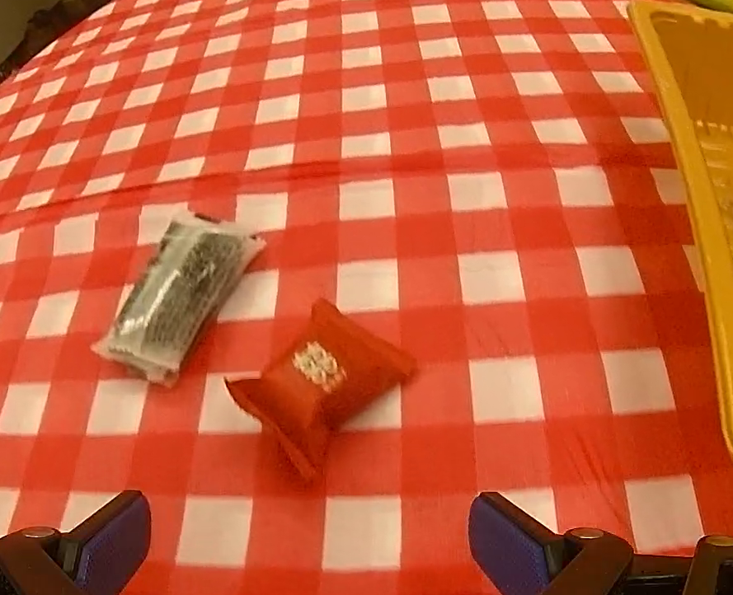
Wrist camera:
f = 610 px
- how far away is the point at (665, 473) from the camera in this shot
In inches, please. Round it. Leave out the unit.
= 8
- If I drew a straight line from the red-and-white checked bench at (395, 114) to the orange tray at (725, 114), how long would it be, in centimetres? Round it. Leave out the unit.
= 20
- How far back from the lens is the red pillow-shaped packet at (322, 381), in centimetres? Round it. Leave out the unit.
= 22
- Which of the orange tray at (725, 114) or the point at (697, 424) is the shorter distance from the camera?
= point at (697, 424)
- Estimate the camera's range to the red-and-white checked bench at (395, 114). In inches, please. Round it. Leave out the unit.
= 14
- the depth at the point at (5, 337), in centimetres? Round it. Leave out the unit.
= 29
